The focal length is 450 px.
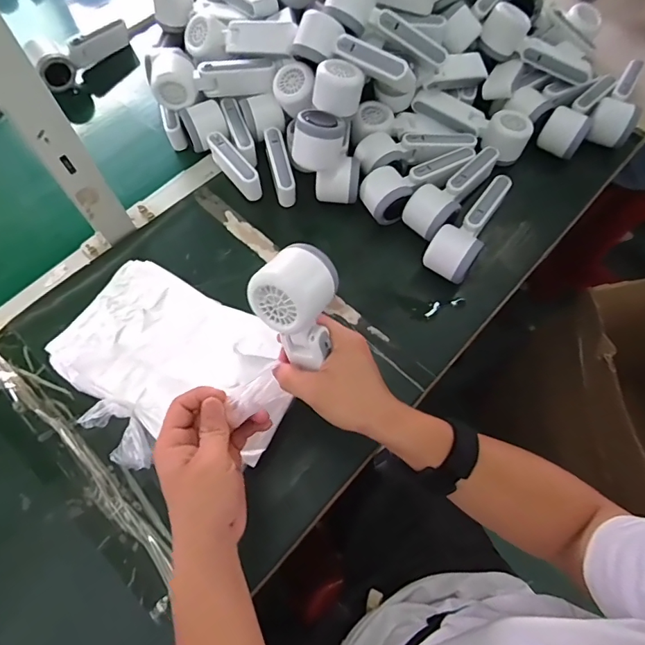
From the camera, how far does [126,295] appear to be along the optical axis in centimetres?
48.9

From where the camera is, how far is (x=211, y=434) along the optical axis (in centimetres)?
35.8

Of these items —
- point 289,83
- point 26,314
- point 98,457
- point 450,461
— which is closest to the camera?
point 450,461

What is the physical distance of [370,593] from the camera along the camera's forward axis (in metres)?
0.564

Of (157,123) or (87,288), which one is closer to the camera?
(87,288)

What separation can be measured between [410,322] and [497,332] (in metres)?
0.963

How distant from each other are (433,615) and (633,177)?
0.874 metres

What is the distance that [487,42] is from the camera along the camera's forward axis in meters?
0.671

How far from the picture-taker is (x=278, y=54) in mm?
610

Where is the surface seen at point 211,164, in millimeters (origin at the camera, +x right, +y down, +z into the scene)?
(-157, -224, 645)

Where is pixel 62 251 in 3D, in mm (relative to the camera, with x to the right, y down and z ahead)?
(-338, -93, 590)

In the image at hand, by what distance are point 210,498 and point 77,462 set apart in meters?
0.225

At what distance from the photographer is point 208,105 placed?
0.633 meters

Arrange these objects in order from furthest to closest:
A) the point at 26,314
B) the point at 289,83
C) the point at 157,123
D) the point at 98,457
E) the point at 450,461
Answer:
the point at 157,123
the point at 289,83
the point at 26,314
the point at 98,457
the point at 450,461

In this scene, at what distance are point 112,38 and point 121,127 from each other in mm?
173

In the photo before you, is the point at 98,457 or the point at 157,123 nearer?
the point at 98,457

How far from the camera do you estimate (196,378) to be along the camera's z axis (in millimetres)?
453

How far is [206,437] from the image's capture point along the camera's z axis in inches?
14.08

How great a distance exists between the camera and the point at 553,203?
0.642 meters

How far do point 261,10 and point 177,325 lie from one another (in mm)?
475

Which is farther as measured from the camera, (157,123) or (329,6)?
(157,123)

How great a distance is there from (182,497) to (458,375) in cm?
109.6

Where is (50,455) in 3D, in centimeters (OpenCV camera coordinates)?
(-29.0, 14.2, 48.4)
